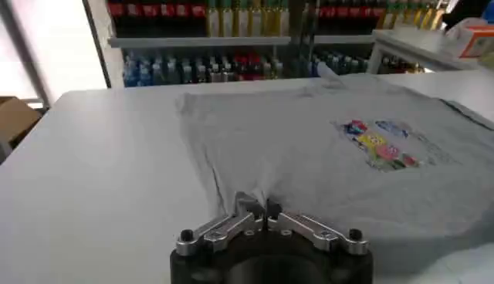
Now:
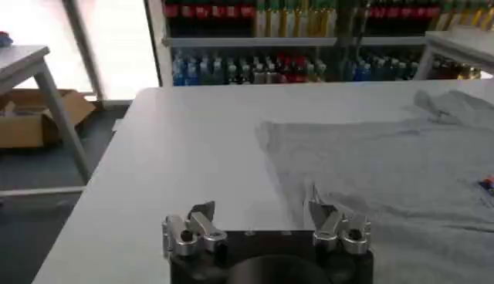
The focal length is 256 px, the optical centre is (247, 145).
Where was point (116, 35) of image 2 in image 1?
[61, 36]
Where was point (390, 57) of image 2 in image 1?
[344, 55]
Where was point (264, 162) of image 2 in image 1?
[191, 166]
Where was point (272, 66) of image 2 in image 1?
[228, 66]
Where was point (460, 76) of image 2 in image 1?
[407, 72]
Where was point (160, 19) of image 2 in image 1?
[104, 18]
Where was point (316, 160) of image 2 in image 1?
[248, 161]
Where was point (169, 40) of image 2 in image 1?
[116, 40]
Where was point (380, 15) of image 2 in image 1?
[331, 14]
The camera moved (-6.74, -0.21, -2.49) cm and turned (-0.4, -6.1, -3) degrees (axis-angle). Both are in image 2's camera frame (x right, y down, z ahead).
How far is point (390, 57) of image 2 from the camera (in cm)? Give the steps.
In image 1: (344, 55)
Lens distortion: small
Without the rotation = (344, 55) rotated by (0.4, 6.1, 3) degrees = (382, 55)
Parallax in x = 382 − 390 = -8 px, too small to triangulate
Depth by eye ≈ 147.7 cm
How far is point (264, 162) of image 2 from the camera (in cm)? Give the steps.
In image 1: (191, 166)
Lens distortion: small
Without the rotation = (191, 166) rotated by (0.4, 6.1, 3) degrees = (218, 162)
Parallax in x = 218 − 264 = -46 px
Pixels from centre = 218 − 247 = -29 px
Depth = (focal length × move right − pixels from centre × move ahead) ÷ parallax = (256 × (-6.74) − (-29) × (-2.49)) ÷ (-46) = (-1725.44 − 72.21) ÷ (-46) = -1797.65 ÷ (-46) = 39.1 cm
